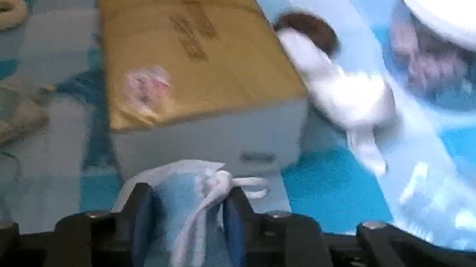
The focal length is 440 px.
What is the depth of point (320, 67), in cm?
25.0
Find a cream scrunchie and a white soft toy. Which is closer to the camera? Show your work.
Cream scrunchie: at (5, 11), depth ≈ 34.9 cm
White soft toy: at (357, 102), depth ≈ 22.9 cm
Compare the depths: 22.9 < 34.9
Closer: white soft toy
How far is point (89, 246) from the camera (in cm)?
8.3
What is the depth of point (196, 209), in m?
0.116
